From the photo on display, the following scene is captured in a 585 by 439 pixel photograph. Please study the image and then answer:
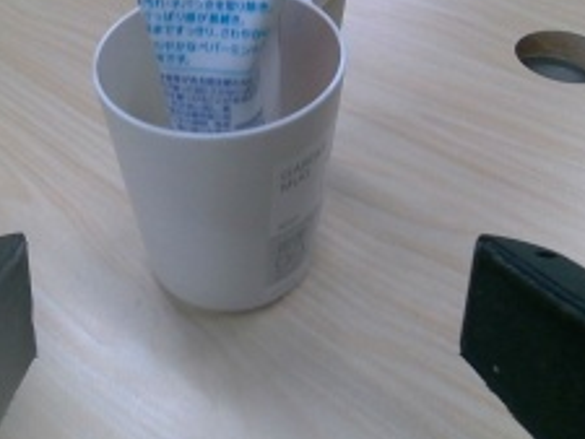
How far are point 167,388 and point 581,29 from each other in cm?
31.3

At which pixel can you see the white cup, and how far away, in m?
[227, 162], 0.151 m

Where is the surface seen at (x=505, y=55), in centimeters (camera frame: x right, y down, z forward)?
(11.6, -9.1, 34.0)

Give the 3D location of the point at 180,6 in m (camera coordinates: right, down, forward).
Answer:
(-0.028, -0.053, 0.138)

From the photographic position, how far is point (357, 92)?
12.40 inches

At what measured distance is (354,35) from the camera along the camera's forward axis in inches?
13.75

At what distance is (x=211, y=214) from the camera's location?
17.0cm

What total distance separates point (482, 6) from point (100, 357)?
12.21 inches

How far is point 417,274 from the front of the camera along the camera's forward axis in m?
0.24

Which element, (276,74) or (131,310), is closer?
(276,74)

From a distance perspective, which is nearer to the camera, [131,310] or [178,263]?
[178,263]

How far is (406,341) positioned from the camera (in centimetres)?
22.1

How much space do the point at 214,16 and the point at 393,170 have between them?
0.16 metres

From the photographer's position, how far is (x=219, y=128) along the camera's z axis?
0.514 ft

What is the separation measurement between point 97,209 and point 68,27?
16.3cm

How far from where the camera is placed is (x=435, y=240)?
25.3 cm

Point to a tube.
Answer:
(211, 6)

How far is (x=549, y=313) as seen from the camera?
83 millimetres

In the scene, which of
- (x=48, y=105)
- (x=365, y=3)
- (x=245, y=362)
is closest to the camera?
(x=245, y=362)
